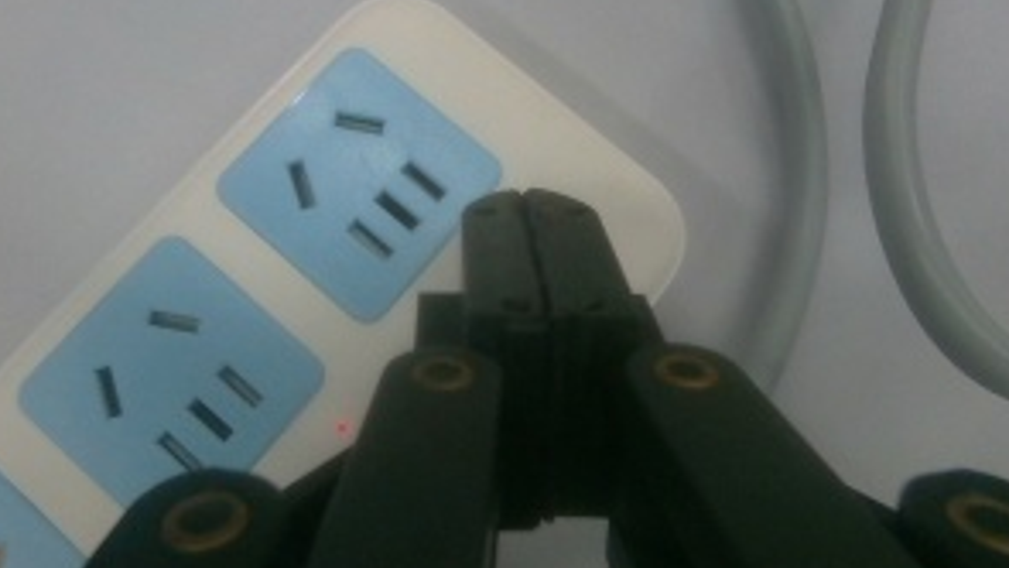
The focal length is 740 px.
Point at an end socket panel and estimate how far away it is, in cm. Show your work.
Position in the image: (357, 183)
Opposite edges: (288, 262), (426, 101)
Size in pixels = sqrt((426 - 288)**2 + (262 - 101)**2) = 212 px
Real size ~ 3.4 cm
Distance from the camera = focal length * real size / size in pixels = 740 * 3.4 / 212 = 11.9 cm
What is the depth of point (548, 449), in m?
0.081
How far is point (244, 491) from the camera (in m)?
0.061
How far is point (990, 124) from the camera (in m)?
0.161
